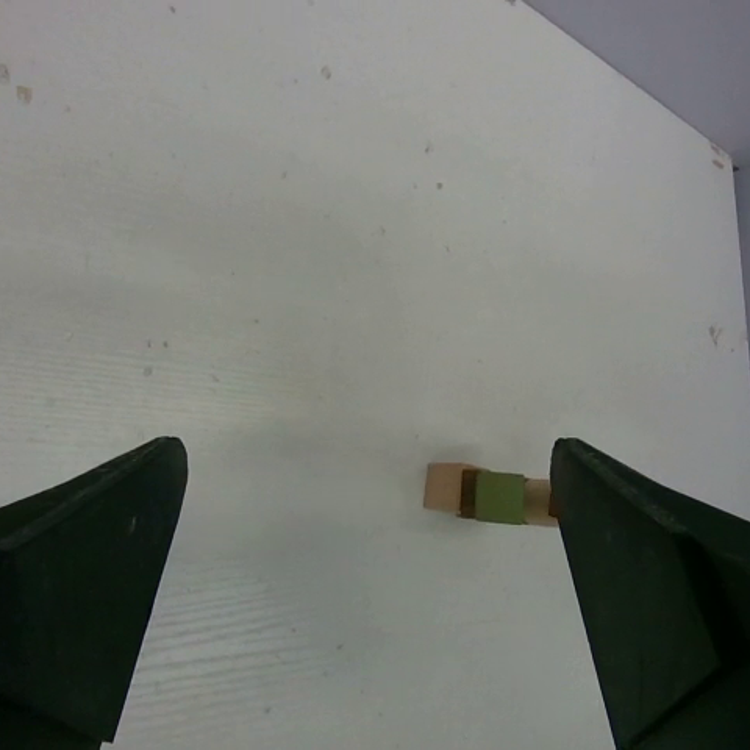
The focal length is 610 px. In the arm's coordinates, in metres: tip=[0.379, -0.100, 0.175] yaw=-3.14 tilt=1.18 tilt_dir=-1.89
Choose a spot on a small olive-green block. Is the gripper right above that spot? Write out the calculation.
Small olive-green block: pixel (499, 491)
Where the gripper would land: (141, 499)
Gap right in the picture ≈ 0.194 m
Gap up in the picture ≈ 0.008 m
Picture right, in the arm's axes = (cos(yaw), sin(yaw)) = (cos(-3.14), sin(-3.14)) = (-1.000, -0.002)
Picture up, in the arm's axes = (-sin(yaw), cos(yaw)) = (0.002, -1.000)
Move = gap right × picture right + gap up × picture up = 0.194 × (-1.000, -0.002) + 0.008 × (0.002, -1.000) = (-0.194, -0.008) m
Target = tip + move = (0.379, -0.100) + (-0.194, -0.008) = (0.185, -0.108) m
Distance to move = √((-0.194)² + (-0.008)²) = 0.194 m
Lined up (within 0.02 m)? 0.194 ≥ 0.02, so no
